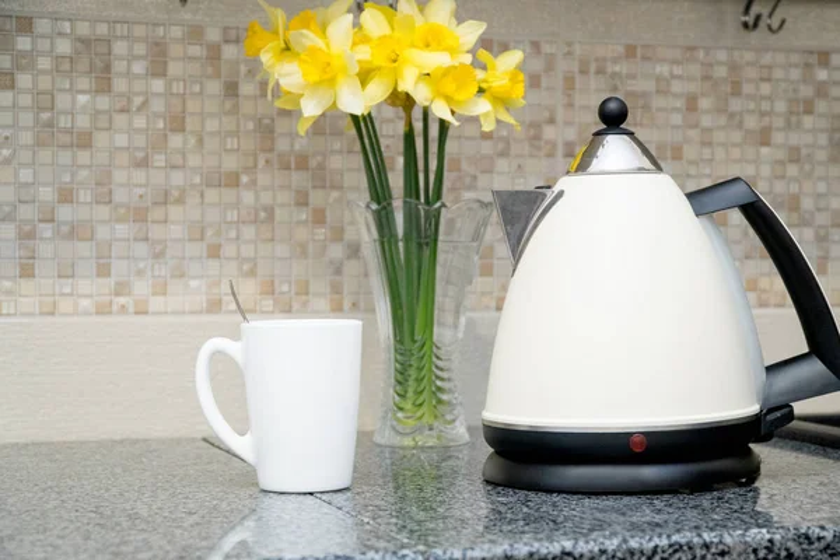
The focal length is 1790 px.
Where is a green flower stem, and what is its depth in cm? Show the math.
Position in the image: (408, 263)
Endpoints: (408, 109), (419, 423)
Apparent size = √((419 − 408)² + (423 − 109)²) = 314 px
Actual size ≈ 22.7 cm
Distance from the camera = focal length × actual size / apparent size = 1790 × 22.7 / 314 = 129.4 cm
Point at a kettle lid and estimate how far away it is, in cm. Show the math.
Position in the image: (613, 146)
Endpoints: (608, 97), (618, 172)
Apparent size = √((618 − 608)² + (172 − 97)²) = 76 px
Actual size ≈ 4.8 cm
Distance from the camera = focal length × actual size / apparent size = 1790 × 4.8 / 76 = 113.1 cm
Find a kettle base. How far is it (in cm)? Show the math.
Position in the image: (623, 475)
Endpoints: (486, 478), (760, 469)
Apparent size = √((760 − 486)² + (478 − 469)²) = 274 px
Actual size ≈ 16.4 cm
Distance from the camera = focal length × actual size / apparent size = 1790 × 16.4 / 274 = 107.1 cm
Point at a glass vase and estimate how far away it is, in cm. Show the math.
Position in the image: (422, 311)
Endpoints: (419, 445), (422, 205)
Apparent size = √((422 − 419)² + (445 − 205)²) = 240 px
Actual size ≈ 17.5 cm
Distance from the camera = focal length × actual size / apparent size = 1790 × 17.5 / 240 = 130.5 cm
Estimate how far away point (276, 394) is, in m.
1.080
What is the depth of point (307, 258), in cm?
142.6
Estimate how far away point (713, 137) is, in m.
1.514
